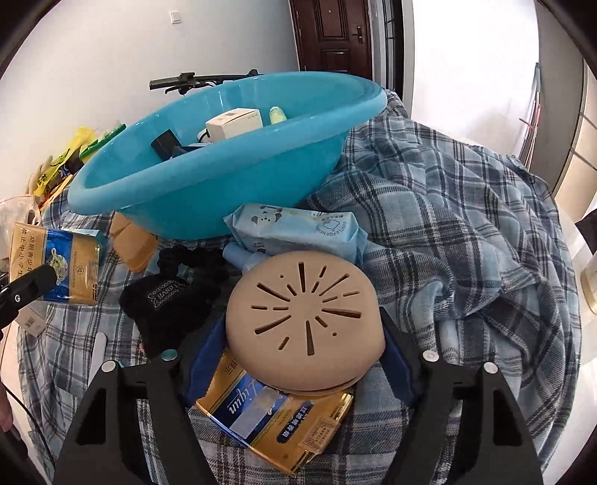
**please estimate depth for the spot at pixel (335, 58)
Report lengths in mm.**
2734 millimeters.

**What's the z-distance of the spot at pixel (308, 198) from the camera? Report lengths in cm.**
18.1 centimeters.

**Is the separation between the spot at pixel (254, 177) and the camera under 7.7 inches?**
Yes.

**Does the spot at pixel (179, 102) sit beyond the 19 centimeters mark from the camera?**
Yes.

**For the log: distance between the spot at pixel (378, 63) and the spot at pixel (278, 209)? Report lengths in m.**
3.369 meters.

